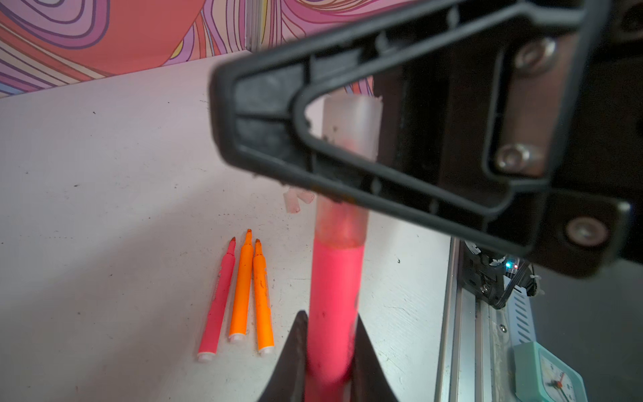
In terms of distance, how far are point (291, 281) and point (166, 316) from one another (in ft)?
0.42

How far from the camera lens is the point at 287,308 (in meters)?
0.26

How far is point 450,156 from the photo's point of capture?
0.213 ft

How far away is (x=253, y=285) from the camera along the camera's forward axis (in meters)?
0.26

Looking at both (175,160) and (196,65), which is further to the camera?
(196,65)

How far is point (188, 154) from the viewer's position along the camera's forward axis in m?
0.36

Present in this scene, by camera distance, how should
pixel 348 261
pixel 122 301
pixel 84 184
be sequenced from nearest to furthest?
pixel 348 261, pixel 122 301, pixel 84 184

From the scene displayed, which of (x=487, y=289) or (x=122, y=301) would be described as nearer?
(x=122, y=301)

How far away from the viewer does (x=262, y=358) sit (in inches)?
8.75

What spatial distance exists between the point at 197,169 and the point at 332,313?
0.36m

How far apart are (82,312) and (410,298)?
359 millimetres

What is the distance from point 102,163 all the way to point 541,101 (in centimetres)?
44.6

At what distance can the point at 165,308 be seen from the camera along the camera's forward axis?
0.23 m

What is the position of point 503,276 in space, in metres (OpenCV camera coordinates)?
(0.295, 0.122, 0.370)

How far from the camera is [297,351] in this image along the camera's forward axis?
68 millimetres

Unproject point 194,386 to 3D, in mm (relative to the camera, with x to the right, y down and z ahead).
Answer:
(-113, 154, 197)

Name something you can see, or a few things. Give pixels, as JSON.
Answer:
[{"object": "pale translucent pen cap", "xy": [347, 128]}, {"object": "neon pink pen", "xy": [334, 278]}]

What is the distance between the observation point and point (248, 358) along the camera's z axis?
0.22 metres
